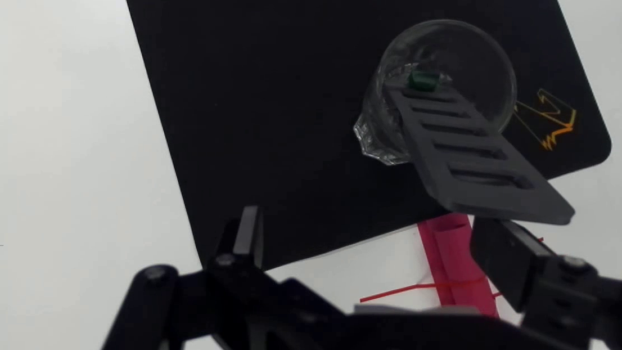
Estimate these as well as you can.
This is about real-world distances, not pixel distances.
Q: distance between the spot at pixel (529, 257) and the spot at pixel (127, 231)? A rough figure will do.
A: 29 cm
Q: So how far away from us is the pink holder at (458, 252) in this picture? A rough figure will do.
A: 32 cm
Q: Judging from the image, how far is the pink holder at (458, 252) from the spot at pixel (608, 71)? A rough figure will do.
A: 22 cm
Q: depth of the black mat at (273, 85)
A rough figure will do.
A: 34 cm
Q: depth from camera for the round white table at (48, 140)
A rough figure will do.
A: 32 cm
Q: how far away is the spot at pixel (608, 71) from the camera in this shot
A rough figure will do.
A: 36 cm
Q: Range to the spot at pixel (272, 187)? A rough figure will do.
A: 33 cm
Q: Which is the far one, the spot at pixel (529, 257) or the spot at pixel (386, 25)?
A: the spot at pixel (386, 25)
